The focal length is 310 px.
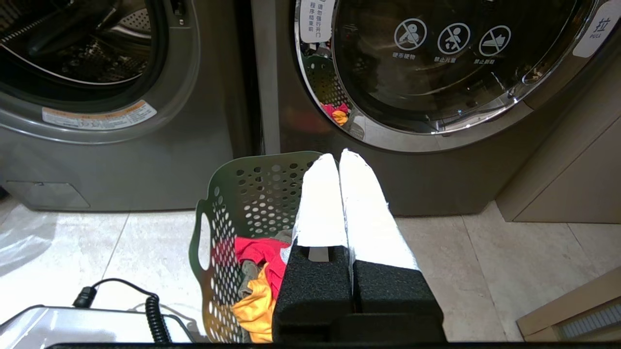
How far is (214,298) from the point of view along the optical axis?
1.733 feet

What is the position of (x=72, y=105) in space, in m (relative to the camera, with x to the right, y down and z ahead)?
(-0.522, -0.148, 0.683)

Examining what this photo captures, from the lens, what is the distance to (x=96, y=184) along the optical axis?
32.35 inches

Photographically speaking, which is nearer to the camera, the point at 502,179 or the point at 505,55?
the point at 505,55

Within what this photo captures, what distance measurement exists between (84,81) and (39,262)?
50.2cm

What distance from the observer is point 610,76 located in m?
0.61

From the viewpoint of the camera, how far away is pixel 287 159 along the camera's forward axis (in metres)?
0.69

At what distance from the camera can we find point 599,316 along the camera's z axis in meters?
0.56

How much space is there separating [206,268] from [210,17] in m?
0.42

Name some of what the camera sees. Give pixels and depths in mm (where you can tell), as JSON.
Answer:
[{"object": "coiled cable", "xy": [150, 305]}, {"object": "beige cabinet", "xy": [568, 170], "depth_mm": 764}]

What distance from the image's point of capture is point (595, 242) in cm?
92.6

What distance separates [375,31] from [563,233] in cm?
89.2

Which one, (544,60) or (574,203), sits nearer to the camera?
(544,60)

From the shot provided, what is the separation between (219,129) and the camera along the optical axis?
71.8cm

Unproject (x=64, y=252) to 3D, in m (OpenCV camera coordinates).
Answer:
(-0.672, 0.217, 0.848)

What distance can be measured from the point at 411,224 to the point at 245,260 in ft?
1.63

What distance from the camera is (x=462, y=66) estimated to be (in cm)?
57.1

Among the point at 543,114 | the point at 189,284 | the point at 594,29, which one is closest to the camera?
the point at 594,29
